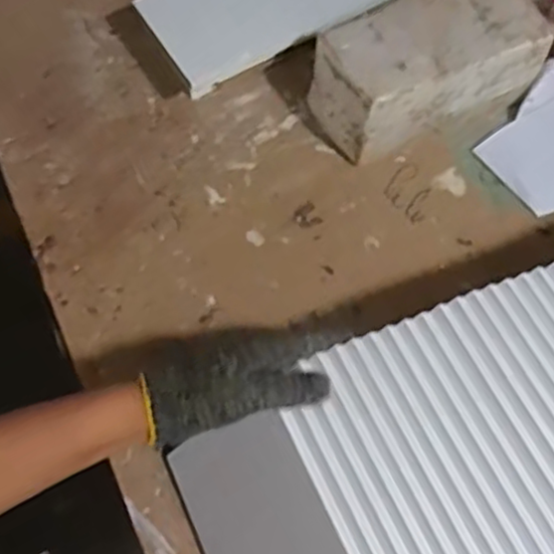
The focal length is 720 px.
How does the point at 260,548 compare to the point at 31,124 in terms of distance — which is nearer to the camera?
the point at 260,548

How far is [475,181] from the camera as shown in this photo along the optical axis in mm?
788

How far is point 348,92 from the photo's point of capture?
0.74 metres

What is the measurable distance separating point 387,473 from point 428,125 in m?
0.39

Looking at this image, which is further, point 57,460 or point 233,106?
point 233,106

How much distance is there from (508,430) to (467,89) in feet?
1.19

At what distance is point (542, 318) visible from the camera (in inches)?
23.94

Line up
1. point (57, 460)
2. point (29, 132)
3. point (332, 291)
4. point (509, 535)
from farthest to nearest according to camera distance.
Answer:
point (29, 132) → point (332, 291) → point (509, 535) → point (57, 460)

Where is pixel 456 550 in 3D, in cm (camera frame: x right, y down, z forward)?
(13.5, 20.7, 54.2)

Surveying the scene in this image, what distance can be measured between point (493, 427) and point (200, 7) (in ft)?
1.94

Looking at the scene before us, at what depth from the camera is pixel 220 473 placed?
59.3 centimetres

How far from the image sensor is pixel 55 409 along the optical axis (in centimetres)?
49.9

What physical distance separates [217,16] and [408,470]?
0.59 m

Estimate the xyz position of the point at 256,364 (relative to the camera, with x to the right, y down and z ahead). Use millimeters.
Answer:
(-16, 65, 533)

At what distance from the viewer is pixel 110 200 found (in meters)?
0.75

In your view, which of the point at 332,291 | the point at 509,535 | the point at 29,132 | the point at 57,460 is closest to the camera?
the point at 57,460

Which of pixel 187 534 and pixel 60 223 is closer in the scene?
pixel 187 534

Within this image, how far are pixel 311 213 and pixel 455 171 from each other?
0.532ft

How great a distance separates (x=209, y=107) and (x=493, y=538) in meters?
0.53

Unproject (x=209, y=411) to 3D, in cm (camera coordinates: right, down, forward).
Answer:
(-4.9, 9.6, 50.9)

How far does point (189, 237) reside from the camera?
74.1cm

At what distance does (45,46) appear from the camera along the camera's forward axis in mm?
866

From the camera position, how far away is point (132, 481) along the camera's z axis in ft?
2.02
